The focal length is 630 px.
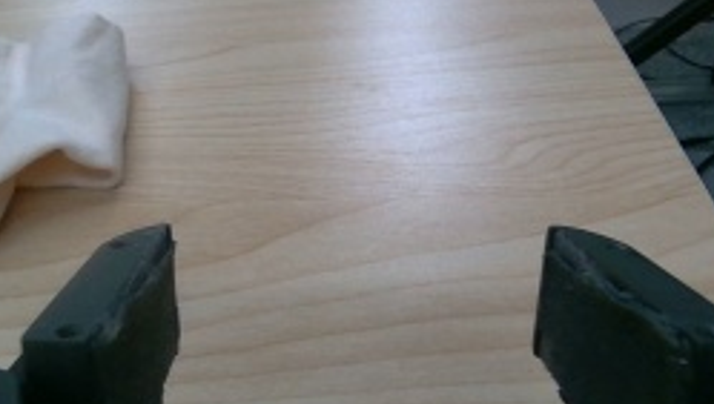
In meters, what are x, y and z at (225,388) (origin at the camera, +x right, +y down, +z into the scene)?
(-0.030, 0.043, 0.139)

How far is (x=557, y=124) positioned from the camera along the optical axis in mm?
208

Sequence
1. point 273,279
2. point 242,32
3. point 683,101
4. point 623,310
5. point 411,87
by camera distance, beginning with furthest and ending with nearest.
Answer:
point 683,101 > point 242,32 > point 411,87 > point 273,279 > point 623,310

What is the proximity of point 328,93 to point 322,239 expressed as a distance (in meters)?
0.074

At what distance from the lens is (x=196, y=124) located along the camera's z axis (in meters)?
0.217

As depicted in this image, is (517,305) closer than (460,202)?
Yes

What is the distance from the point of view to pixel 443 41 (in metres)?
0.252

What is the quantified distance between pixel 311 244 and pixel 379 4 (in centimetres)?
14.7

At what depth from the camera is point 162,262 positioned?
88 millimetres

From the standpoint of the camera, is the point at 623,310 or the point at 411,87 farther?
the point at 411,87

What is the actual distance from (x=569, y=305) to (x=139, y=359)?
6.0 cm

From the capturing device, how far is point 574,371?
0.292ft

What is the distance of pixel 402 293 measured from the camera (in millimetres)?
158

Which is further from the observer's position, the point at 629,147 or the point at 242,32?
the point at 242,32

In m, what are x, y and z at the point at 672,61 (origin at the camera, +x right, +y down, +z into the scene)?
(0.791, -0.352, 1.652)

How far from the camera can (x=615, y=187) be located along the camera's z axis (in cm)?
18.5

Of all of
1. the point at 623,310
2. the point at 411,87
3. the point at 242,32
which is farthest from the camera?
the point at 242,32

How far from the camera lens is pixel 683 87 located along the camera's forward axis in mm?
1565

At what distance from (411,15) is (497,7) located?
0.119ft

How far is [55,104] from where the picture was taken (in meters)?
0.200

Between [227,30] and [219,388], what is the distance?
17.5 centimetres

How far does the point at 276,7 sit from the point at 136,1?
7.1 centimetres

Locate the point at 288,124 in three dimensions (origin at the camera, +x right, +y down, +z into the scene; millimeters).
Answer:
(-24, -26, 214)
